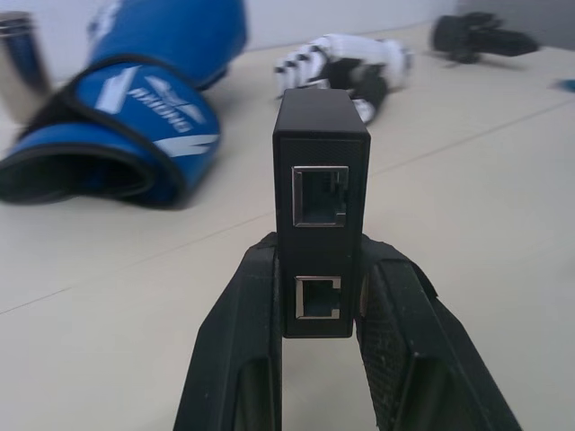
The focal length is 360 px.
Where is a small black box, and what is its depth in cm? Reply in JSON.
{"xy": [322, 138], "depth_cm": 7.2}
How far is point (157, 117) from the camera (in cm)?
22.6
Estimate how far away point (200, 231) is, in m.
0.225
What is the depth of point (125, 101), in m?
0.223
